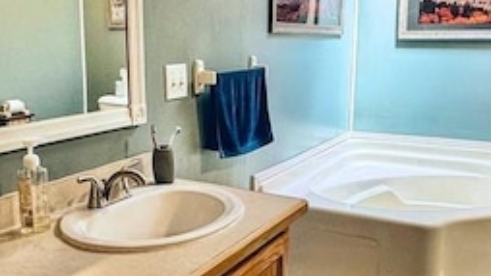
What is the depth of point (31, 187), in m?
1.24
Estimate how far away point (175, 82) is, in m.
1.82
